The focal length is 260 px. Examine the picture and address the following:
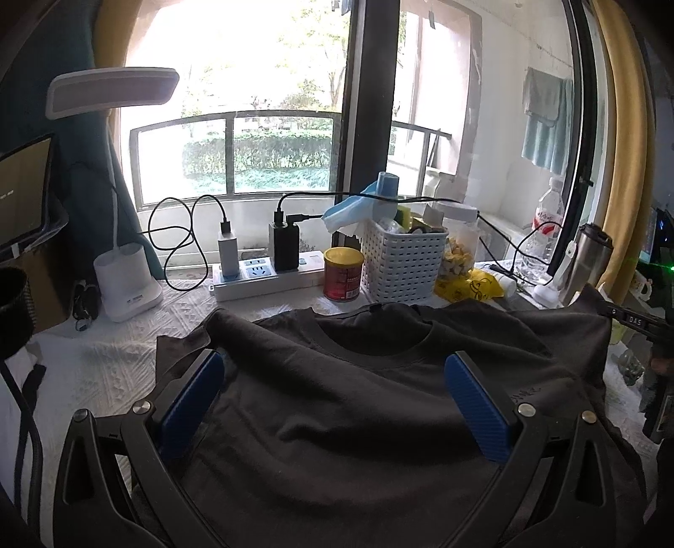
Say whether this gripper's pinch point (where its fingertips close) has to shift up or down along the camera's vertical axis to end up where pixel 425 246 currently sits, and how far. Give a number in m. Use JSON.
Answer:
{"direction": "up", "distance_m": 0.077}

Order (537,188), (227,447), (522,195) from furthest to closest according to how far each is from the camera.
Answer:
(522,195) → (537,188) → (227,447)

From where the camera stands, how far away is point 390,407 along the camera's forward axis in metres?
0.194

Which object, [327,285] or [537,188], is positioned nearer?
[327,285]

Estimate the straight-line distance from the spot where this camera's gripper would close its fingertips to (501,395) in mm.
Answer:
84

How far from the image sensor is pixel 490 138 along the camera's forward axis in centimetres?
166.6

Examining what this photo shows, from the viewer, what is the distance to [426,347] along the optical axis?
0.891 feet

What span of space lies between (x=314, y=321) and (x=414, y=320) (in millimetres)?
118

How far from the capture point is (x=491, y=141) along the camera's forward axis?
1676mm

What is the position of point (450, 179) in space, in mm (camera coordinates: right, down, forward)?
(933, -805, 1844)

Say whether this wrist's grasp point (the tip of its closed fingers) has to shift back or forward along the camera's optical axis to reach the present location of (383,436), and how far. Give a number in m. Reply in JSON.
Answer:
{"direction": "forward", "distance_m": 0.049}

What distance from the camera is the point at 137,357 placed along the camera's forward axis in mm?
227

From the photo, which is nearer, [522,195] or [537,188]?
[537,188]

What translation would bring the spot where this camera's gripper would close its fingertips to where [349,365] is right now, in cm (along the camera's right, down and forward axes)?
(1.4, 4.8, 10.9)

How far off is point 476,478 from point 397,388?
12.0 centimetres

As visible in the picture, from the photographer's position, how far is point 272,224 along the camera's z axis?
366 millimetres

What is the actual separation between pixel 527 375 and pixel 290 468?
276mm

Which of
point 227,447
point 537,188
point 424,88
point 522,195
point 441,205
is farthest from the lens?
point 424,88

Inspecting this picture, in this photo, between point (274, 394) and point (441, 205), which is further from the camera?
point (441, 205)

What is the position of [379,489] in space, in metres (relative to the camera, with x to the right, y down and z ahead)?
(0.034, 0.161, 0.148)

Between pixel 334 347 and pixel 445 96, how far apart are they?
2346 millimetres

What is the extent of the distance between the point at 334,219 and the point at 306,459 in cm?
29.5

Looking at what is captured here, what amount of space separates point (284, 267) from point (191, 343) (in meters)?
0.179

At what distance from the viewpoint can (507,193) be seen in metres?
1.839

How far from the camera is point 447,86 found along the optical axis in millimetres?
1599

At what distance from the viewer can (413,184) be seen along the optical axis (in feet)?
6.789

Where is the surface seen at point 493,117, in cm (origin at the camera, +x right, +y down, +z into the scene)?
(133.7, -136.4, 156.9)
